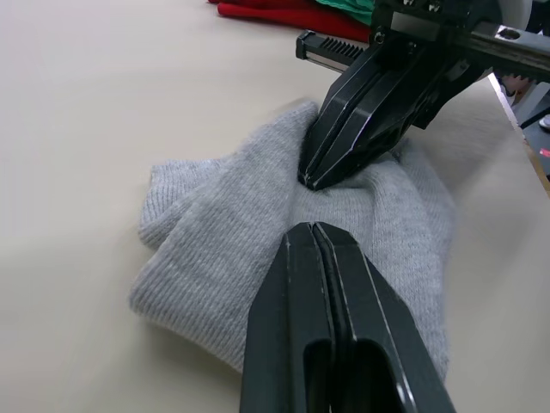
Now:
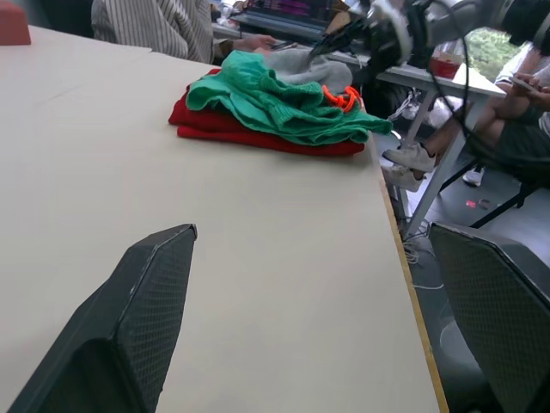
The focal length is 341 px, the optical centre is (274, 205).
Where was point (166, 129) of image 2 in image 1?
[202, 6]
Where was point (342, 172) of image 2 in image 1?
hidden
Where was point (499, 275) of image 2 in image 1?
on the gripper
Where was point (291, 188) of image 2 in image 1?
hidden
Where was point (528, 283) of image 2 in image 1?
on the gripper
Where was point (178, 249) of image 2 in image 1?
on the gripper
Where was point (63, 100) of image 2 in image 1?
out of view
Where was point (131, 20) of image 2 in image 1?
out of view
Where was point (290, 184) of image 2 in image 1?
hidden
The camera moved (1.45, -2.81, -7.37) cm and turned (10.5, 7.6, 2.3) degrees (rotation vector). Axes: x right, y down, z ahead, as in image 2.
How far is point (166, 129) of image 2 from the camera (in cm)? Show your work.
Same point in image 1: (202, 6)
Lens distortion: small
Corrected for the turn = (202, 6) rotated by (-10.5, -7.6, -2.3) degrees = (155, 81)
Parallax in y = 81 - 129 = -48 px
Pixels from centre = 81 - 205 = -124 px
Depth = (focal length · move down - pixels from centre · move ahead) / parallax = (341 · (-2.81) - (-124) · (-7.37)) / (-48) = (-958.21 - 913.88) / (-48) = -1872.09 / (-48) = 39.0 cm
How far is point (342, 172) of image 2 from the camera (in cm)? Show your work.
Same point in image 1: hidden, so can't triangulate
Depth ≈ 37.4 cm
